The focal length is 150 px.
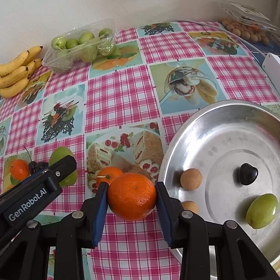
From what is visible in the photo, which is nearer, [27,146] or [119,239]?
[119,239]

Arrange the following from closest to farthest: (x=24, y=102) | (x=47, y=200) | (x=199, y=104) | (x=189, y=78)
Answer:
(x=47, y=200), (x=199, y=104), (x=189, y=78), (x=24, y=102)

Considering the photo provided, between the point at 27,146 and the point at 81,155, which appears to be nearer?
the point at 81,155

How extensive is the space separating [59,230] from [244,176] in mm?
193

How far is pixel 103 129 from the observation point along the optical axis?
0.763ft

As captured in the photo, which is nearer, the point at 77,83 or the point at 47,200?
the point at 47,200

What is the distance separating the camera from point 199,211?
0.534 ft

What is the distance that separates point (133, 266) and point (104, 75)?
32.6 cm

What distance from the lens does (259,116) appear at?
170 millimetres

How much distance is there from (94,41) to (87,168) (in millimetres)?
251

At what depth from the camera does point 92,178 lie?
0.674ft

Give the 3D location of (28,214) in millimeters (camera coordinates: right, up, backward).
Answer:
(-63, -42, -62)

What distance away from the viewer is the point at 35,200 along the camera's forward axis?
0.070 m

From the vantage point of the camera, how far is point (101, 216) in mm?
83

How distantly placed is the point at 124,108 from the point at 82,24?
1.034ft

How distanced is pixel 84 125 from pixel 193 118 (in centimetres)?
17.2

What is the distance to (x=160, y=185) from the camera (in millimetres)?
109

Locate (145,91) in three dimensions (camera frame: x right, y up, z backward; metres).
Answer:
(0.009, 0.080, -0.247)

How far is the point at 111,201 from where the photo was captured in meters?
0.103

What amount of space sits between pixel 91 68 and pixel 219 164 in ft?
1.010

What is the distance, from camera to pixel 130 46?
312mm

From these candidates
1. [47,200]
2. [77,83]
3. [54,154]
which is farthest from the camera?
[77,83]

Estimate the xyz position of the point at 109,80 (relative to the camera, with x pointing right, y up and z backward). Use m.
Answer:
(-0.058, 0.116, -0.273)
